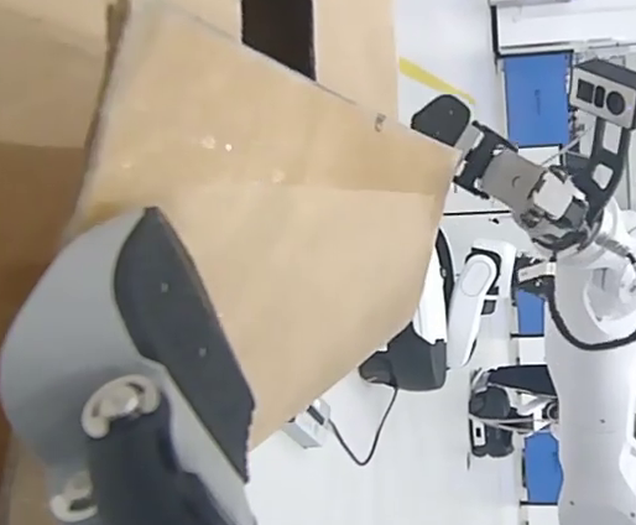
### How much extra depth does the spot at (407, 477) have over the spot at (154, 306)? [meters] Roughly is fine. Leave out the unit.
2.9

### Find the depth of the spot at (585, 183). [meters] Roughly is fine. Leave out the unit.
0.4

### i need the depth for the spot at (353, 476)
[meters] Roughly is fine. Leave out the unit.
2.4

